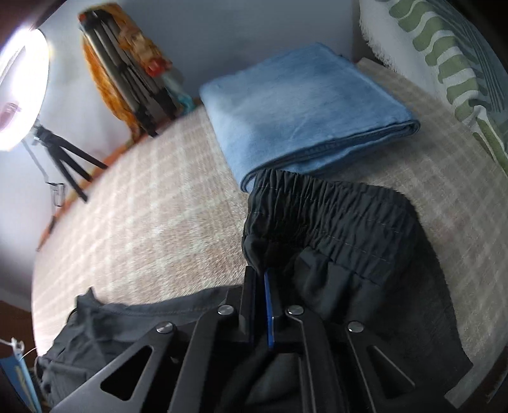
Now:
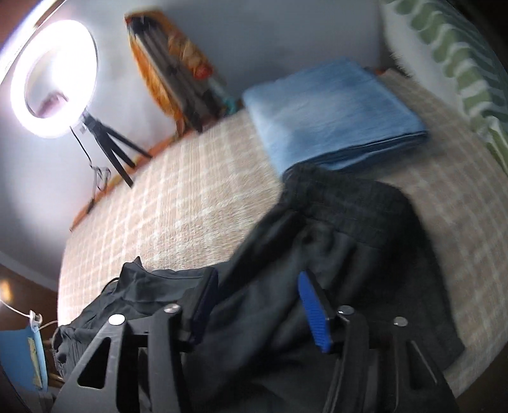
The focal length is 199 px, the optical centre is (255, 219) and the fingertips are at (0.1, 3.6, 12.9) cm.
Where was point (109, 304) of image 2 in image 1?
[73, 338]
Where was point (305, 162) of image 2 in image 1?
[271, 165]
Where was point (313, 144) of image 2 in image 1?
[282, 140]
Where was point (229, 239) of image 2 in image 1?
[183, 265]
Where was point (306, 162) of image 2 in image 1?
[272, 164]
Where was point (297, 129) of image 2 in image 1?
[261, 123]
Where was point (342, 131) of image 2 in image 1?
[317, 122]
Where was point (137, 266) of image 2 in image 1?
[89, 301]
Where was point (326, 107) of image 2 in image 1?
[297, 97]
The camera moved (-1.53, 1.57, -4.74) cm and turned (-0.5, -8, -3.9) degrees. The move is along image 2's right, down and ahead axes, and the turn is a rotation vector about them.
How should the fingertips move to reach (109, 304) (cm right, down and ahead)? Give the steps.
In image 1: (73, 338)
Lens distortion: too large to triangulate
Estimated depth ≈ 22.6 cm
Right of the camera ≈ -22.9 cm
Down from the camera ≈ 13.4 cm
Offset = (right, down, depth) - fingertips = (-22.9, 13.4, 22.6) - (0.1, 3.6, 12.9) = (-23.0, 9.8, 9.7) cm
If I closed now, would that point be between the fingertips? no
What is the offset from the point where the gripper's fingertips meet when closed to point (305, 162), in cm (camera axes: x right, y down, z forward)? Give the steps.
In image 1: (271, 165)
Lens distortion: small
With the camera's turn undone = (271, 165) rotated by (0.5, 8, 3.9) degrees = (303, 164)
Parallax in x = 303 - 305 = -2 px, too small to triangulate
Estimated depth ≈ 20.8 cm
Right of the camera ≈ 5.6 cm
Down from the camera ≈ -6.2 cm
Offset = (right, down, depth) - fingertips = (5.6, -6.2, 20.8) - (0.1, 3.6, 12.9) = (5.5, -9.8, 7.9) cm
If I closed now, would that point be between the fingertips? no
